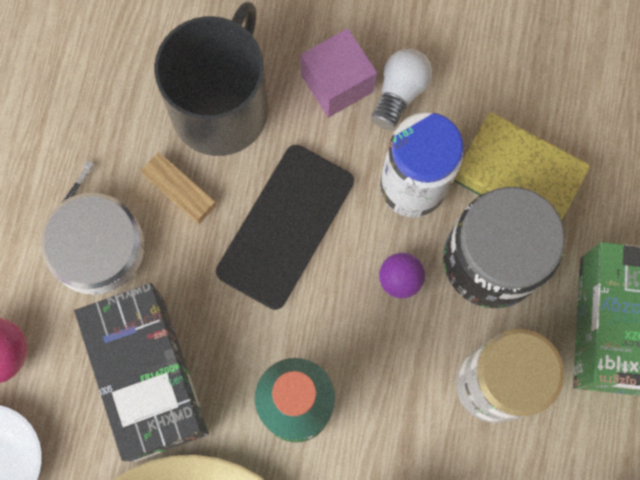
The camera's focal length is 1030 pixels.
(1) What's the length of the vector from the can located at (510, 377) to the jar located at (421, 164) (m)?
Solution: About 0.177 m, straight-line.
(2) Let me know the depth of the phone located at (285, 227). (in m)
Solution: 0.915 m.
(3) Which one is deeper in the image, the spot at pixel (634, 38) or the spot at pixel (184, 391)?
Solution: The spot at pixel (634, 38) is the farther one.
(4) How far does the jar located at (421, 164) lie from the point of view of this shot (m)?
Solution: 0.807 m or so.
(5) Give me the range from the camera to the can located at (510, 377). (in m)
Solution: It's 0.776 m away.
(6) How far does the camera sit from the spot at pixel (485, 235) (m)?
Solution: Roughly 0.821 m.
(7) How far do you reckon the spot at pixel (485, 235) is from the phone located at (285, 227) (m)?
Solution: Somewhere around 0.188 m.
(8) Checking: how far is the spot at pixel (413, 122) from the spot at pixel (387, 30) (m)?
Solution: 0.183 m
